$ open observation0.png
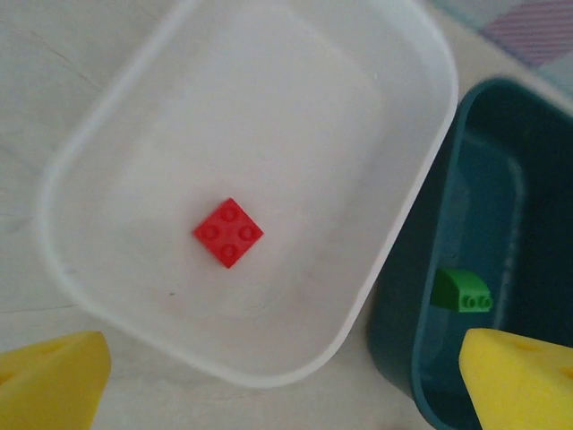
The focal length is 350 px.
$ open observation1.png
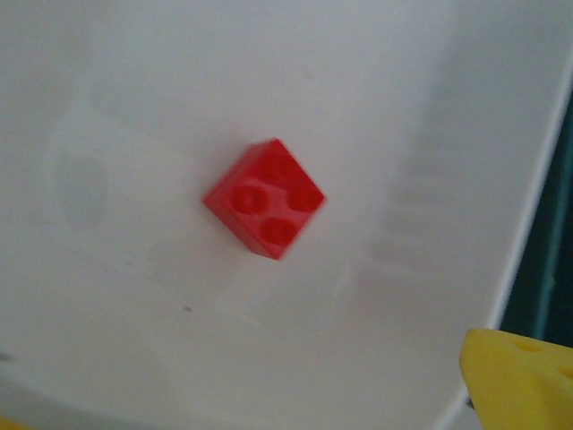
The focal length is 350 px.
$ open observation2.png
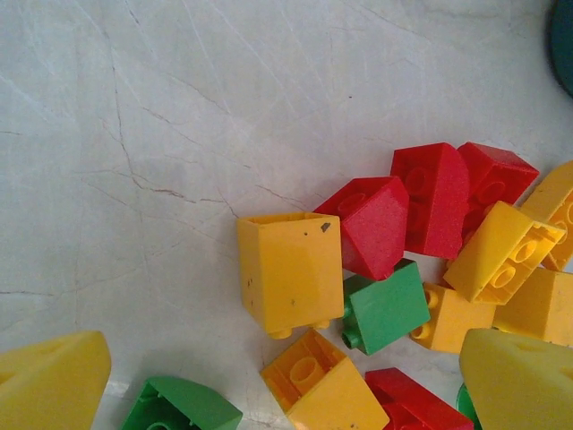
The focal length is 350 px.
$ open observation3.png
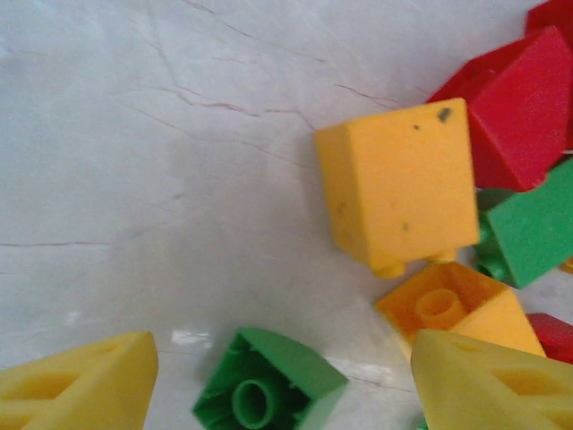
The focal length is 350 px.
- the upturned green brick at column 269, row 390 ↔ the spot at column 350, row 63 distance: 4.0 inches
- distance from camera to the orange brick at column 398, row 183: 3.4 inches
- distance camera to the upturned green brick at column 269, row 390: 3.9 inches
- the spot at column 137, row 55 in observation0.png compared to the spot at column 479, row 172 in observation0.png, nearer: the spot at column 137, row 55 in observation0.png
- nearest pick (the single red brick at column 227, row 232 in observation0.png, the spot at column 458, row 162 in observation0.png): the single red brick at column 227, row 232 in observation0.png
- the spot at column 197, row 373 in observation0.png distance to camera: 8.8 inches
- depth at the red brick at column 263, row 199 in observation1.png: 5.1 inches
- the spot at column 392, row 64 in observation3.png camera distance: 4.5 inches
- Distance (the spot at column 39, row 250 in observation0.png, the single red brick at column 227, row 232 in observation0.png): 4.2 inches
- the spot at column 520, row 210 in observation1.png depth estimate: 5.5 inches
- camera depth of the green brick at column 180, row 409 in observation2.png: 4.8 inches
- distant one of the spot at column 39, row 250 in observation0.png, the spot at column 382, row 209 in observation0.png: the spot at column 382, row 209 in observation0.png
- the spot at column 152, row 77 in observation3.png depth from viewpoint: 4.0 inches
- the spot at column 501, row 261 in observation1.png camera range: 5.4 inches
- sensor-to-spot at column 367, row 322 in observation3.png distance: 5.0 inches
